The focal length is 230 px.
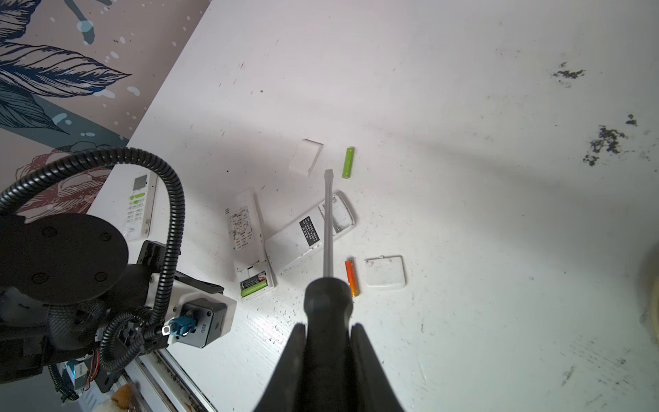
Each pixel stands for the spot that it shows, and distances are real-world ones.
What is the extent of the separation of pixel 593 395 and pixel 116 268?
0.410m

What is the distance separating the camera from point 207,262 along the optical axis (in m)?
0.388

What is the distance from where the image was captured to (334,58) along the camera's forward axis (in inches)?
16.28

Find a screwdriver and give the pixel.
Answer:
(326, 299)

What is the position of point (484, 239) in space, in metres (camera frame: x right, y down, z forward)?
(0.178, 0.040, 0.265)

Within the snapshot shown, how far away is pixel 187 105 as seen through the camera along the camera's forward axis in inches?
20.60

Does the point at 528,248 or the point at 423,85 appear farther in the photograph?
the point at 423,85

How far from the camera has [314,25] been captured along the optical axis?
1.494 ft

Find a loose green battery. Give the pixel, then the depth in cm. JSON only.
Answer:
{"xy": [348, 162], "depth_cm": 34.1}

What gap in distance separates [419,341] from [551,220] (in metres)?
0.188

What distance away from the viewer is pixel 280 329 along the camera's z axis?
0.316m

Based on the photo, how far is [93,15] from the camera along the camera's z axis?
500 mm

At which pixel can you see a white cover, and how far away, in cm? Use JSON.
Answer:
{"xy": [385, 271], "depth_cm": 28.4}

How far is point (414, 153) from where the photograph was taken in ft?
1.044

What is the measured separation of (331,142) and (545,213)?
27.9 centimetres

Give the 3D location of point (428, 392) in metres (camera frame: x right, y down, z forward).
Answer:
(0.106, 0.189, 0.244)

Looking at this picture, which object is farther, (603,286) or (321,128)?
(321,128)

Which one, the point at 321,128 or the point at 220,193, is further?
the point at 220,193

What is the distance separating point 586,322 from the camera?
0.219 metres

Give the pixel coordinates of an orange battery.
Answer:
(351, 277)

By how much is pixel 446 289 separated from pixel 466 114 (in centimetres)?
21.4
